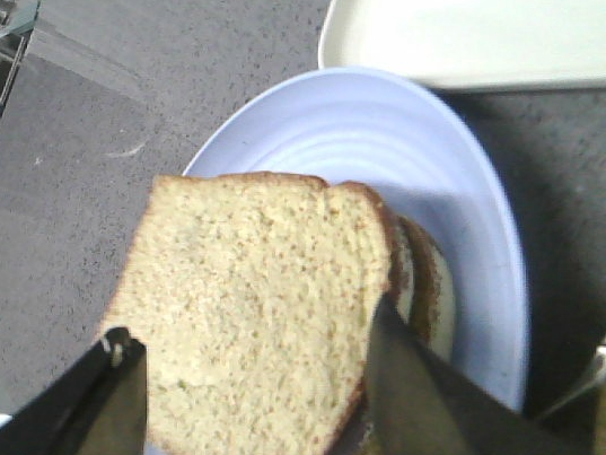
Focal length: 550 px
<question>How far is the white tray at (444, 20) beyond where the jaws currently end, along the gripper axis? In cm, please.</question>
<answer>14.9 cm</answer>
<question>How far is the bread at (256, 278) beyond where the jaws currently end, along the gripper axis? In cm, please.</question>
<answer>7.9 cm</answer>
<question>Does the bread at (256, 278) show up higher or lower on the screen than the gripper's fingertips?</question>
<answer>higher</answer>
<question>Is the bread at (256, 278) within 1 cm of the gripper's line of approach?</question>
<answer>no</answer>
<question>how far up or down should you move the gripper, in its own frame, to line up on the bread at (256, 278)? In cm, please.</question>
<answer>2.1 cm down</answer>
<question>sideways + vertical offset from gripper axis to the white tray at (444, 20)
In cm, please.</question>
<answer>8.0 cm to the right and 6.3 cm up</answer>
